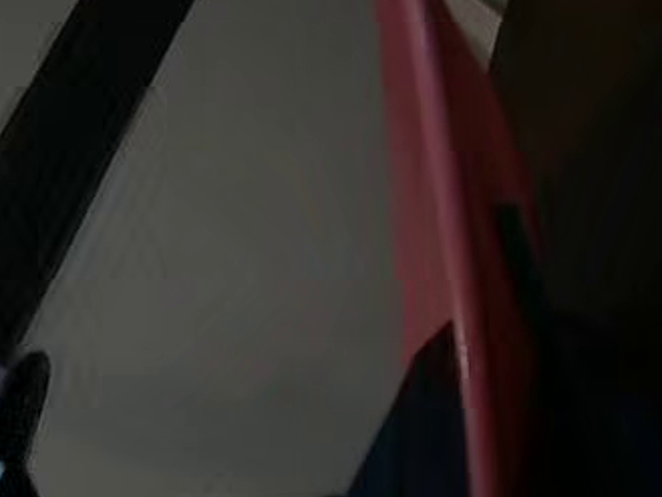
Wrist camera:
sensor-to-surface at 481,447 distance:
7.2 cm
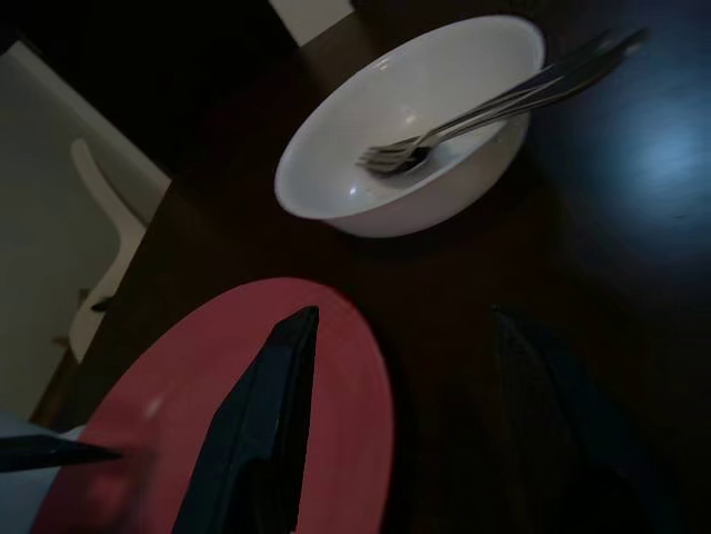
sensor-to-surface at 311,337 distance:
9.5 cm
